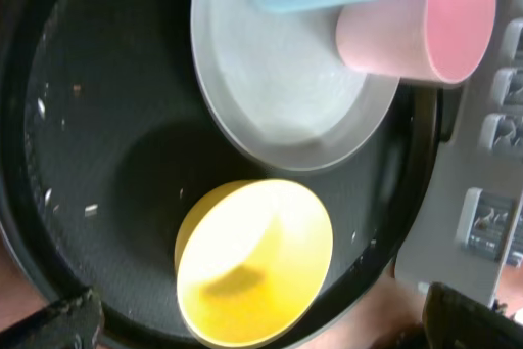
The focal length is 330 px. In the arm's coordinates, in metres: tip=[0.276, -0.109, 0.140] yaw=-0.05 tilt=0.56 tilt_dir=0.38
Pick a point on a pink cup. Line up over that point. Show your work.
Pink cup: at (406, 39)
Going straight down, the gripper lands at: (152, 189)
Gap right in the image ≈ 0.139 m
Gap up in the image ≈ 0.095 m
Image right, in the arm's axes = (cos(yaw), sin(yaw)) = (cos(-0.05), sin(-0.05)) = (0.999, -0.050)
Image up, in the arm's axes = (-sin(yaw), cos(yaw)) = (0.050, 0.999)
Move = gap right * image right + gap up * image up = 0.139 * (0.999, -0.050) + 0.095 * (0.050, 0.999) = (0.144, 0.088) m
New position = tip + move = (0.276, -0.109) + (0.144, 0.088) = (0.420, -0.021) m
Distance to move = sqrt(0.144^2 + 0.088^2) = 0.169 m
Lined up to begin with (within 0.02 m)? 0.169 >= 0.02, so no
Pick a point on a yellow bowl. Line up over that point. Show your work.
Yellow bowl: at (254, 240)
Going straight down, the gripper lands at: (152, 189)
Gap right in the image ≈ 0.078 m
Gap up in the image ≈ -0.051 m
Image right, in the arm's axes = (cos(yaw), sin(yaw)) = (cos(-0.05), sin(-0.05)) = (0.999, -0.050)
Image up, in the arm's axes = (-sin(yaw), cos(yaw)) = (0.050, 0.999)
Move = gap right * image right + gap up * image up = 0.078 * (0.999, -0.050) + (-0.051) * (0.050, 0.999) = (0.075, -0.055) m
New position = tip + move = (0.276, -0.109) + (0.075, -0.055) = (0.351, -0.164) m
Distance to move = sqrt(0.075^2 + (-0.055)^2) = 0.093 m
Lined up to begin with (within 0.02 m)? 0.093 >= 0.02, so no
